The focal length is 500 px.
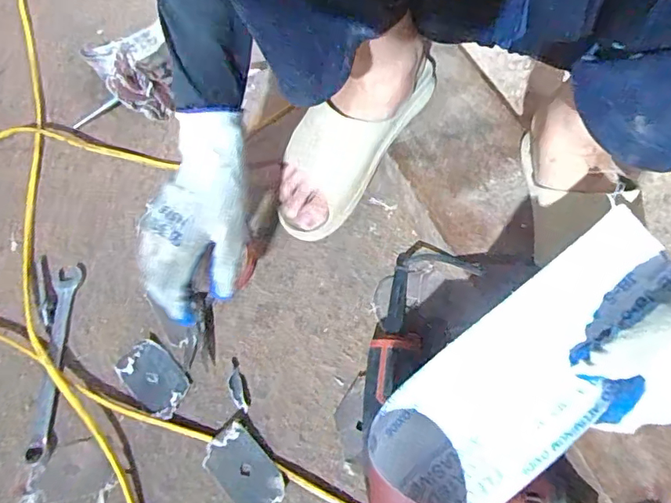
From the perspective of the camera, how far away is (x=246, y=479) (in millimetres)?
431

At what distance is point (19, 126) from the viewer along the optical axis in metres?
0.595

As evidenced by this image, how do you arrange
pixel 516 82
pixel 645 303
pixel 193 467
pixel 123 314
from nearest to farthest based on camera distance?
1. pixel 645 303
2. pixel 193 467
3. pixel 123 314
4. pixel 516 82

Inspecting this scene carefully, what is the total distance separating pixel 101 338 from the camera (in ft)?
1.599

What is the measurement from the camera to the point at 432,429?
37.2 cm

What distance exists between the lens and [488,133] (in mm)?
519

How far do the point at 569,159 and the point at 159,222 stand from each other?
1.099ft

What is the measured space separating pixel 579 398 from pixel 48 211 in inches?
21.25

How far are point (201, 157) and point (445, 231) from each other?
23.1cm

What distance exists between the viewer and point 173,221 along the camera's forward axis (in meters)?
0.395

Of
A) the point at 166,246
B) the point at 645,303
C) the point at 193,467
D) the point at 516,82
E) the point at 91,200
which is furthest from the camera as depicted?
the point at 516,82

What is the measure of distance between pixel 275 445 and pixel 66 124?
442 mm

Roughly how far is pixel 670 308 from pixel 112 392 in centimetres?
44.7

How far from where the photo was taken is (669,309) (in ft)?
0.913

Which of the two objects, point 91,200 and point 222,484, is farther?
point 91,200

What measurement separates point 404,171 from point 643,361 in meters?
0.282

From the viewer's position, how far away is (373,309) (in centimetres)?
49.7

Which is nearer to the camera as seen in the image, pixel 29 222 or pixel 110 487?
pixel 110 487

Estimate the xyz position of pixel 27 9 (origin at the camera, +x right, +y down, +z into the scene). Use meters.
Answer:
(-0.414, -0.326, 0.673)

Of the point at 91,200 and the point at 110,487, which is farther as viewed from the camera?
the point at 91,200

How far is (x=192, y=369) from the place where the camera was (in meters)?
0.471

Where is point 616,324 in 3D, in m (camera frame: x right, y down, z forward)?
(0.191, 0.050, 0.337)

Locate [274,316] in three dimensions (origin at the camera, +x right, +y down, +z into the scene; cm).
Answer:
(-6.1, 6.4, 49.6)
